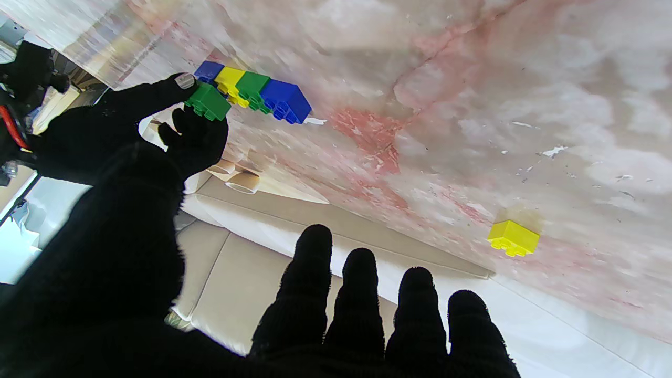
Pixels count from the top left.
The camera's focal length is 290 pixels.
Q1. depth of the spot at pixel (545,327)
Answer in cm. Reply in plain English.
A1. Seen from the camera, the spot at pixel (545,327) lies at a depth of 43 centimeters.

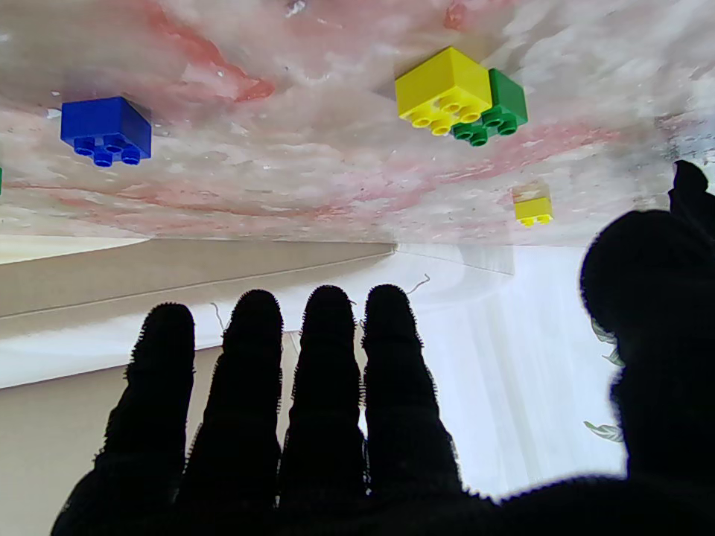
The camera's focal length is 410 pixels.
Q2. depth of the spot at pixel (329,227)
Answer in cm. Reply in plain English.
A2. Seen from the camera, the spot at pixel (329,227) lies at a depth of 50 centimeters.

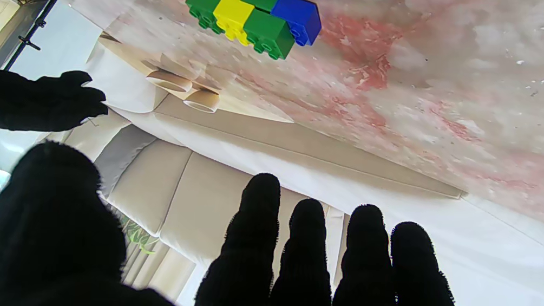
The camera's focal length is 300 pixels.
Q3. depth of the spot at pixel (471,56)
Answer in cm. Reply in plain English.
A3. Seen from the camera, the spot at pixel (471,56) lies at a depth of 19 centimeters.

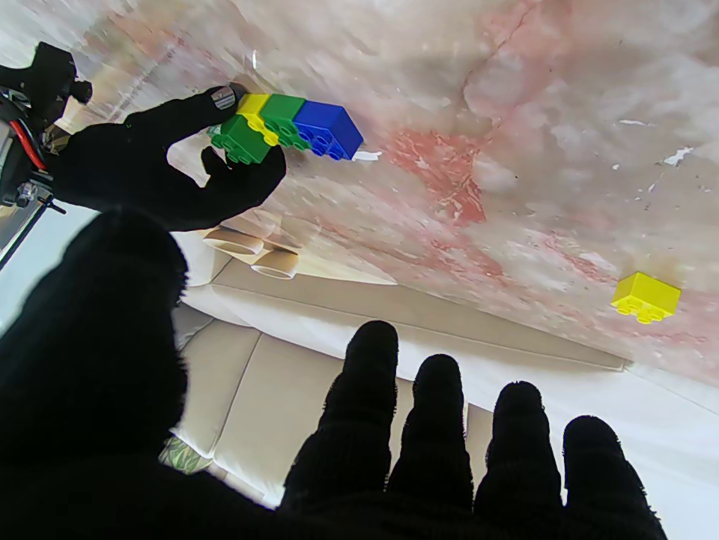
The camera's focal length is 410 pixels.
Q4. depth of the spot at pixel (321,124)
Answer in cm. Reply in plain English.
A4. Seen from the camera, the spot at pixel (321,124) lies at a depth of 26 centimeters.

